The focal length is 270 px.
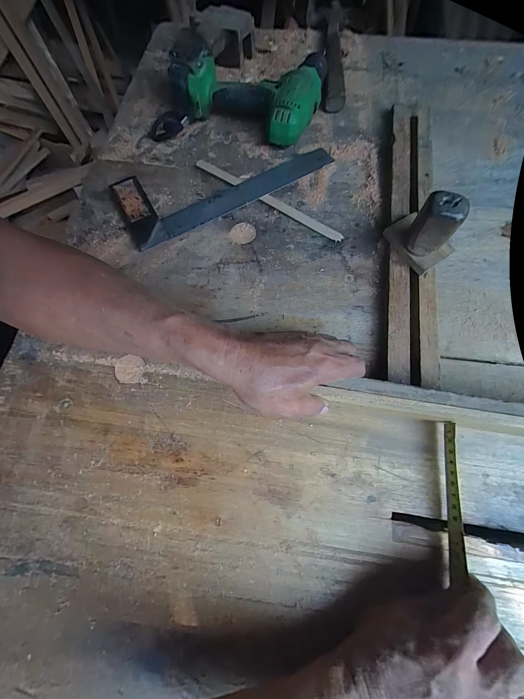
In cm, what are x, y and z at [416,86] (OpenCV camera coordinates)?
(25.9, -44.2, 45.9)

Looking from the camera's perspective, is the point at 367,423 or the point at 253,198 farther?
the point at 253,198

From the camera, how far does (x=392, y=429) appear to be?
0.952ft

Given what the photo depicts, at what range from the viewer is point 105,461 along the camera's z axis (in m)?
0.286

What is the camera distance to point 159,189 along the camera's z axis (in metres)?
0.399

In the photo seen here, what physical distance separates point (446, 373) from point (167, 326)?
30.1 centimetres

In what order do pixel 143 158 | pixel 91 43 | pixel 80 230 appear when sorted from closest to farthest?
pixel 80 230, pixel 143 158, pixel 91 43

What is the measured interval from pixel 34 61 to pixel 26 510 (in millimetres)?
2022

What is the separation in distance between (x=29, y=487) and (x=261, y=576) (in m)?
0.249

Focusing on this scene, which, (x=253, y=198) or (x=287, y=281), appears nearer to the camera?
(x=287, y=281)

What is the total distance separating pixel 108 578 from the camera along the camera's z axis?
0.831ft

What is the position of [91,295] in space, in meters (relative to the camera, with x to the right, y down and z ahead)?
(-0.134, -0.043, 0.215)

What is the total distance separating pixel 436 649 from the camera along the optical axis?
0.188 metres

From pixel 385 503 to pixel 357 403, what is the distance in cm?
11.0

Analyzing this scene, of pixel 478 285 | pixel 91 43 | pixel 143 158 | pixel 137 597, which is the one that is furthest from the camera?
pixel 91 43

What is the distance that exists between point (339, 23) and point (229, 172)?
374 mm

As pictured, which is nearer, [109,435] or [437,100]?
[109,435]

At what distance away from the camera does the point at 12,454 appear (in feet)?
0.954

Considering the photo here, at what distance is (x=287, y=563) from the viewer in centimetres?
25.6

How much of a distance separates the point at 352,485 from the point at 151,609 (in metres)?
0.216

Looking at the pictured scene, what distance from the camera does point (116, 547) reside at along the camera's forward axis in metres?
0.261

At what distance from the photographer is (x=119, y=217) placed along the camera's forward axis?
1.260 feet

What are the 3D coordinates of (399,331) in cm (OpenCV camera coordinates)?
(15.4, -2.0, 30.7)
